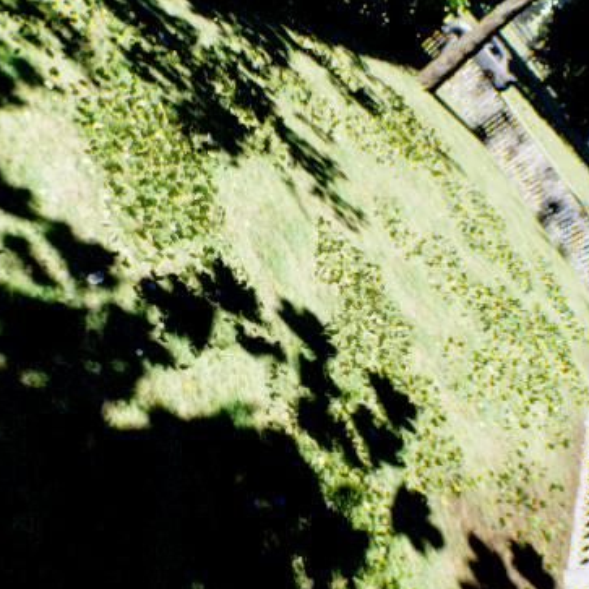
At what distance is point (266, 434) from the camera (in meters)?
4.73

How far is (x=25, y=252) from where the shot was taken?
3.83 metres

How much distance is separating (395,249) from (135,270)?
5602 mm

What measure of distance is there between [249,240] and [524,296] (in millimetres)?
9520

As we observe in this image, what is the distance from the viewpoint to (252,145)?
24.3 feet

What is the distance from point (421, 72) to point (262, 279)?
49.5 ft

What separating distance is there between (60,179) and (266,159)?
3.59 m

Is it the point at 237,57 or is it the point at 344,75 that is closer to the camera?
the point at 237,57

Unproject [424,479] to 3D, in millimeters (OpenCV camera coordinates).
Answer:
(1474, 2161, 6199)

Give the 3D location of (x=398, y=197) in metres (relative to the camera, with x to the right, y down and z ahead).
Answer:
(2.00, -1.92, 10.71)

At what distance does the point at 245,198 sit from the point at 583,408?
31.4 ft

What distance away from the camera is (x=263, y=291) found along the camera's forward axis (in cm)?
583

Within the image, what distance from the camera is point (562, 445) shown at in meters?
9.99

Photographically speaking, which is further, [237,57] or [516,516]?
[237,57]

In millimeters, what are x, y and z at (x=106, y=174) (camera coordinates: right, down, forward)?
(-1859, -1174, 4944)

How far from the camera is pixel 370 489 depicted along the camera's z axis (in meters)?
5.40

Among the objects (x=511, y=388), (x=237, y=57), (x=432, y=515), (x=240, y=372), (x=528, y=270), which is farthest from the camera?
(x=528, y=270)

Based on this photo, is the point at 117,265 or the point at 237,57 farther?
the point at 237,57

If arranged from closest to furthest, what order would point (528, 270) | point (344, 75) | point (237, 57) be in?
1. point (237, 57)
2. point (344, 75)
3. point (528, 270)

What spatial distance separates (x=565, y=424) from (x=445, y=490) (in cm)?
560

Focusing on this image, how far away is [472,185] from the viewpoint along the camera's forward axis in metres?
15.7

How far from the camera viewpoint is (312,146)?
29.3 feet

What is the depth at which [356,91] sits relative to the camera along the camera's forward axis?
1240 cm
